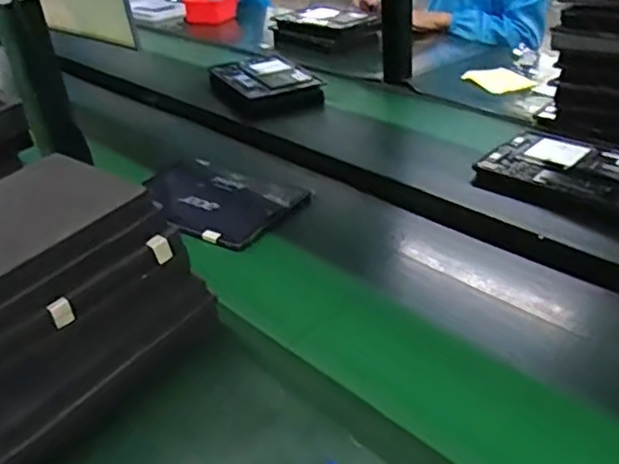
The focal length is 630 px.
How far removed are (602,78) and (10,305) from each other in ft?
2.76

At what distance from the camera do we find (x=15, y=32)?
2.268 feet

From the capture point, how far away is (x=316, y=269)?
73.6cm

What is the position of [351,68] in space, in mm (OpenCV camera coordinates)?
(95, -371, 1415)

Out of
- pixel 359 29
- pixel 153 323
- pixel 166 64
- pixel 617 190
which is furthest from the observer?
pixel 166 64

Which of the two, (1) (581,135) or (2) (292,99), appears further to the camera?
(2) (292,99)

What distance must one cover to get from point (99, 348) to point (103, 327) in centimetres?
1.9

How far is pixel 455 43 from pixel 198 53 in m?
0.79

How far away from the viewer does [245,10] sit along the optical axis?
2043 millimetres

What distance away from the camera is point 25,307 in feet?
1.59

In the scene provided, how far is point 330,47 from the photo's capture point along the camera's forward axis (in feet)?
4.65

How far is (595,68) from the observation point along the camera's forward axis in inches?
36.18

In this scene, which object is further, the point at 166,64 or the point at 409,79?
the point at 166,64

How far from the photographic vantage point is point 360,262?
75.5cm

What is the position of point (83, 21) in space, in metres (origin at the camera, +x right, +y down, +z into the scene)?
(-0.487, -0.455, 1.353)

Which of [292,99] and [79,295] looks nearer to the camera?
[79,295]

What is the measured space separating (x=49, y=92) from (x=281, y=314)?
366 mm

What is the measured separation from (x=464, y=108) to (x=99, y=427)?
93.0cm

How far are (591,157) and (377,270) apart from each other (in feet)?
1.31

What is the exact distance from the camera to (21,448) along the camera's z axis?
0.50 m

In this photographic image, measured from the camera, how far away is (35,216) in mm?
532

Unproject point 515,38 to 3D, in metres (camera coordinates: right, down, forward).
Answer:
(0.505, -0.473, 1.526)

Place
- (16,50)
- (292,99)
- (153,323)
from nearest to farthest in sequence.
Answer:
(153,323) < (16,50) < (292,99)
